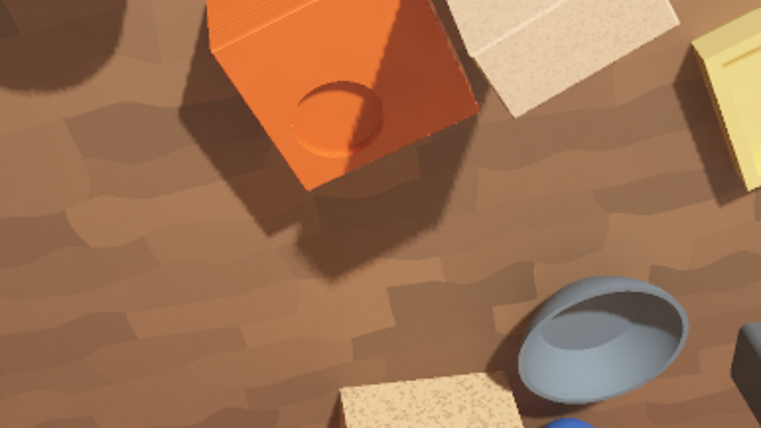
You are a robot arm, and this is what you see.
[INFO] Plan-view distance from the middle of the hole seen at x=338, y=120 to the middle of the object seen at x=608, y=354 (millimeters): 214
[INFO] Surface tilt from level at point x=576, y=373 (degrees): 54
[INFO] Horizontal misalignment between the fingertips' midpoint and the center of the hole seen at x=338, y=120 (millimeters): 141
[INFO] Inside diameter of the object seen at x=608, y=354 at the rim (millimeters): 82
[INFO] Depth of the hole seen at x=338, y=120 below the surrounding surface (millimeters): 5
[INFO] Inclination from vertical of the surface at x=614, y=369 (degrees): 34
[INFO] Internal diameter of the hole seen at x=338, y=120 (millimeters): 36
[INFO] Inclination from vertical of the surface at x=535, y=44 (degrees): 90
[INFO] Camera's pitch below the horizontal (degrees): 47
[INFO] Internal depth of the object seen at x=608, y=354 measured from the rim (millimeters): 22
